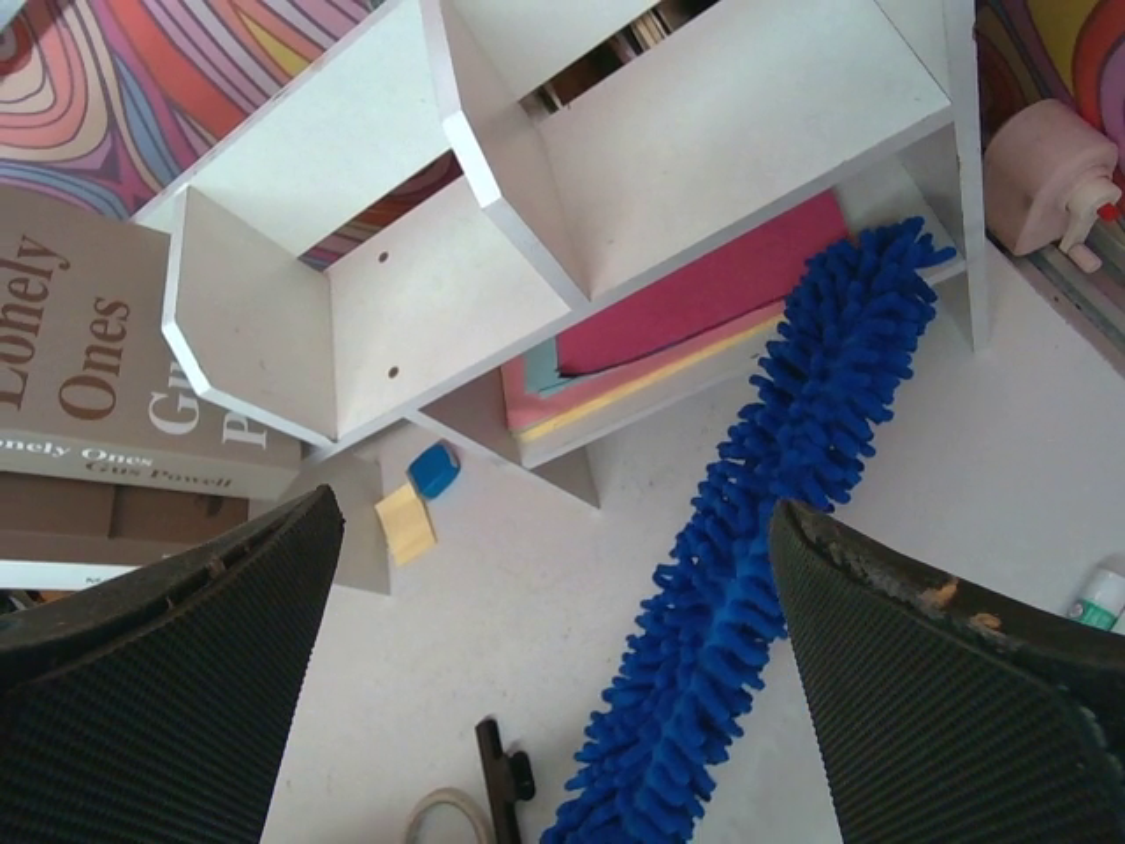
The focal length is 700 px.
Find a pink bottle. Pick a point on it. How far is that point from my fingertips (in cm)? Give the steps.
Where the fingertips would meet: pixel (553, 510), depth ≈ 14.9 cm
Pink bottle: pixel (1046, 176), depth ≈ 44.6 cm
Forward = object depth − fingertip depth = 44.6 − 14.9 = 29.7 cm
Right of the fingertips ≈ 31.6 cm
Down from the fingertips ≈ -18.1 cm
Distance = √(forward² + right² + down²) = √(29.7² + 31.6² + (-18.1)²) = 47.0 cm
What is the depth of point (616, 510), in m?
0.597
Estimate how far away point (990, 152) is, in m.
0.483
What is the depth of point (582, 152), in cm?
40.3
